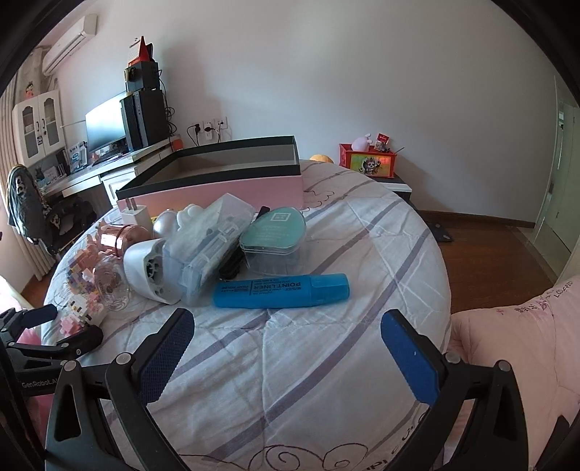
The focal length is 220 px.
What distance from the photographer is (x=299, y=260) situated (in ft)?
0.660

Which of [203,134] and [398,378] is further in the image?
[203,134]

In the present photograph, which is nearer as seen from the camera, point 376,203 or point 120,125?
point 376,203

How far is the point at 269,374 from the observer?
0.118 metres

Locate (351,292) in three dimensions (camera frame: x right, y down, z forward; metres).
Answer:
(0.051, 0.034, 0.167)

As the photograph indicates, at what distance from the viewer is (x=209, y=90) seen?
1131mm

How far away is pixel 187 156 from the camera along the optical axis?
450 millimetres

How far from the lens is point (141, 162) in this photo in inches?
38.22

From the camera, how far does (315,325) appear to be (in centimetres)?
14.6

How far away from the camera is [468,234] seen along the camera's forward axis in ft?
4.621

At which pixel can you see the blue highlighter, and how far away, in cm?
(281, 291), 15.9 cm

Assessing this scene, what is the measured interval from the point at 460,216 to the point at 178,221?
2.180 meters

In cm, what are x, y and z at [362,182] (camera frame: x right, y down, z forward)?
(12.6, -10.8, 34.3)

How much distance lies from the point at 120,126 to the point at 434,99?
223.2 cm

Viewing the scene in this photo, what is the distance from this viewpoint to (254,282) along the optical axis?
0.171 metres

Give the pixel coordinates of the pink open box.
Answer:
(232, 190)

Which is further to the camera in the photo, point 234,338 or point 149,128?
point 149,128

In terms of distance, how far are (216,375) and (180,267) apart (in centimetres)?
8.1

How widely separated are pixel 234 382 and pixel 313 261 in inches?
4.84
